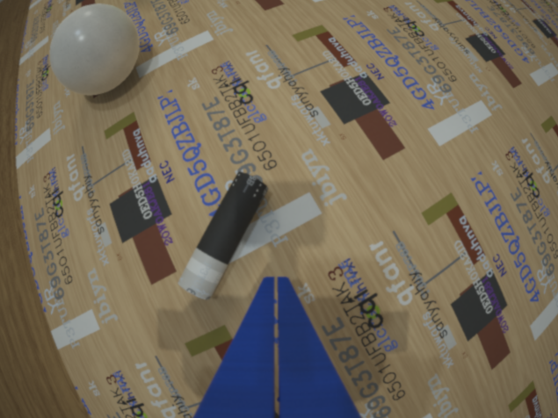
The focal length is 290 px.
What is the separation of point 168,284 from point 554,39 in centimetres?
45.2

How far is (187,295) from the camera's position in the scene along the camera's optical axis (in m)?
0.148

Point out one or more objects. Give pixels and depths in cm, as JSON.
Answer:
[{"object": "ball", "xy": [94, 49], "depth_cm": 13.2}, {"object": "battery", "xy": [222, 235], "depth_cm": 13.7}]

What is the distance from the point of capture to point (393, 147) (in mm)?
162

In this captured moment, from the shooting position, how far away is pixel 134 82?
18.3cm

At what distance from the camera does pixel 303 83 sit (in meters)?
0.175

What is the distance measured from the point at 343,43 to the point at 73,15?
0.185 meters

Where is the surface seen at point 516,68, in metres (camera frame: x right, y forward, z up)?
(0.209, 0.176, 0.123)

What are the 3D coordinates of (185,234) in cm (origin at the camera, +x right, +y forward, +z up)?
(-5.2, 15.6, -1.4)

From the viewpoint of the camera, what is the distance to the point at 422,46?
18.1 cm

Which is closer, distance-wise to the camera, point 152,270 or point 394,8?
point 152,270

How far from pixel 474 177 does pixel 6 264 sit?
1.958 m

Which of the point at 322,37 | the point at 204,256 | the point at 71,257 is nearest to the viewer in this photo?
the point at 204,256

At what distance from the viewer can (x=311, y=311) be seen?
0.144 metres

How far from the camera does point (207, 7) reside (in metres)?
0.199

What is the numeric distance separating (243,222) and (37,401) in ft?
6.046

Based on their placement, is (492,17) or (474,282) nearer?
(474,282)

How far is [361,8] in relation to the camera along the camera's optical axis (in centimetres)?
19.2
